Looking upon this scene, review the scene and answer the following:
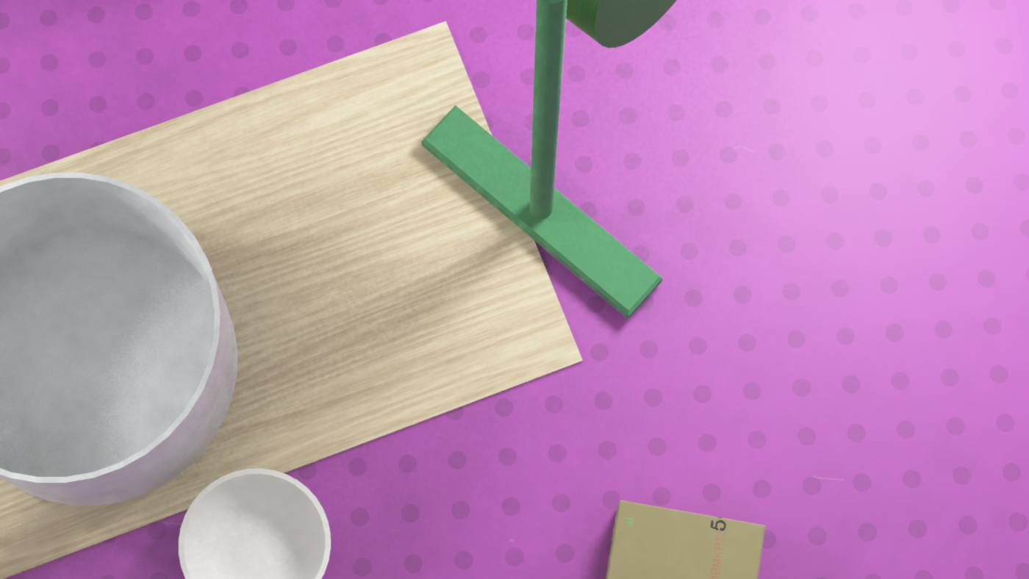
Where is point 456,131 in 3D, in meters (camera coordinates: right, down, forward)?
(-0.034, -0.093, 1.233)

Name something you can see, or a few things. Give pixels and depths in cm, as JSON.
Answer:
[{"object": "bowl", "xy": [255, 530], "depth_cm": 118.1}]

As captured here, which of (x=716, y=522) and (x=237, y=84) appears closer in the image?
(x=716, y=522)

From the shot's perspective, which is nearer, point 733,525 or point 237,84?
point 733,525

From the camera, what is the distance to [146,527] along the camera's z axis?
1187 mm

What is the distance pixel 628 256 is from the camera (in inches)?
47.78

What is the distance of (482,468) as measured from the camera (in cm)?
119.6

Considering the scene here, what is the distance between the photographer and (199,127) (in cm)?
124.5

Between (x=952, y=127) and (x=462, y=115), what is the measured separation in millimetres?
291

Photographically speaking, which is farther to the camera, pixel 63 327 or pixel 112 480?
pixel 63 327

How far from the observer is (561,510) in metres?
1.191

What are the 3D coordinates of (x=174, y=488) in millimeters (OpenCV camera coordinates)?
(-192, 113, 1191)

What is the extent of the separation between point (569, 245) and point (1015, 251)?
0.261 metres

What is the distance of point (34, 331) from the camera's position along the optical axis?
121.0cm

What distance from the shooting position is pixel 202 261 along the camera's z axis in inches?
44.34

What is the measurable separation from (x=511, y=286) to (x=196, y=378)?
189 mm

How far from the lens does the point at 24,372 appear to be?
3.949 ft

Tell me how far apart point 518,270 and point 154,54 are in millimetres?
256
